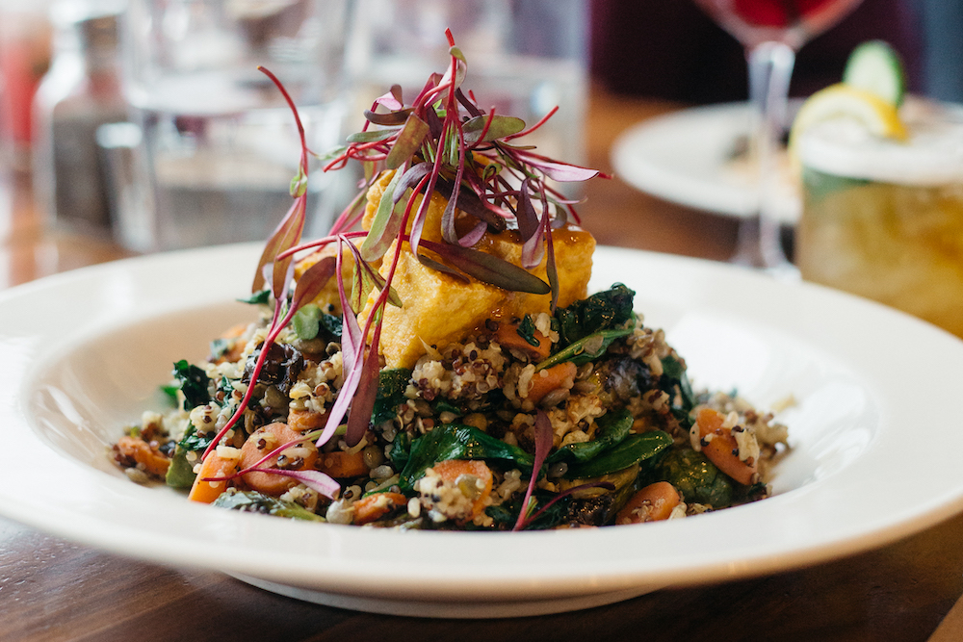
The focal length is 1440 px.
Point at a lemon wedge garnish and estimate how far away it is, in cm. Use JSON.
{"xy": [849, 110], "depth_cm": 63.5}
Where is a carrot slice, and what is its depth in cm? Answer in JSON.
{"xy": [266, 447], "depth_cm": 40.3}
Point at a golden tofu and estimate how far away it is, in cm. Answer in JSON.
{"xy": [474, 298], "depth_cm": 39.5}
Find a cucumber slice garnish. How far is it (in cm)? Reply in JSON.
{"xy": [876, 71], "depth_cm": 69.9}
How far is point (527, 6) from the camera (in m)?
0.790
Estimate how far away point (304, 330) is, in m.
0.418
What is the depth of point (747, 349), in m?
0.491
